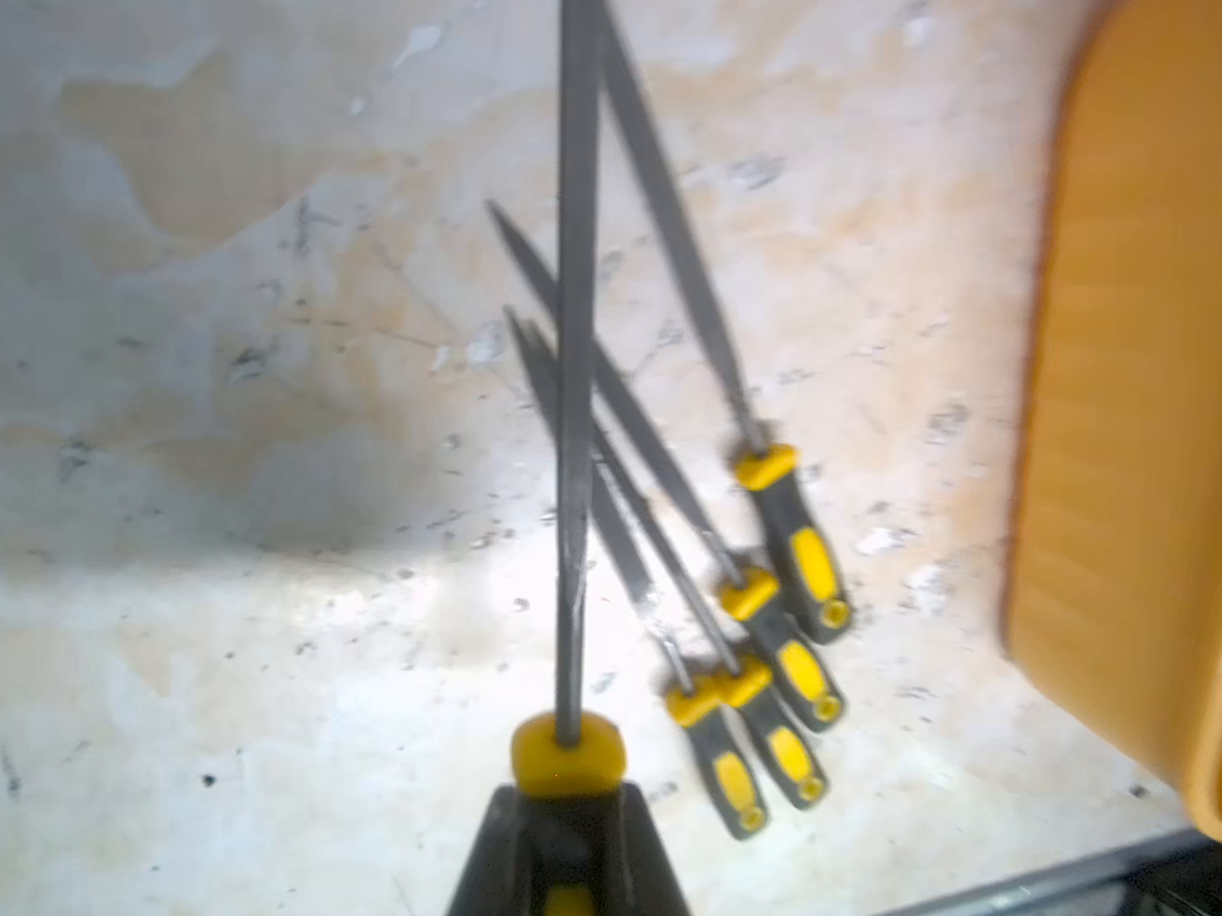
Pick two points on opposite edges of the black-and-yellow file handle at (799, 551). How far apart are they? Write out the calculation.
Actual size ~ 6.0 cm
Opposite edges: (762, 454), (834, 639)
Size in the image = sqrt((834 - 762)**2 + (639 - 454)**2) = 199 px
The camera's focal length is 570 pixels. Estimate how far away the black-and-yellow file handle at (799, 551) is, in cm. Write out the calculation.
Distance = focal length * actual size / size in the image = 570 * 6.0 / 199 = 17.2 cm
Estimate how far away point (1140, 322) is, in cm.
14.8
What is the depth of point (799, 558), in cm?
16.1
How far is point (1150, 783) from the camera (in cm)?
28.9
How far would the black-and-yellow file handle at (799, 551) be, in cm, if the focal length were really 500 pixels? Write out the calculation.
Distance = focal length * actual size / size in the image = 500 * 6.0 / 199 = 15.1 cm
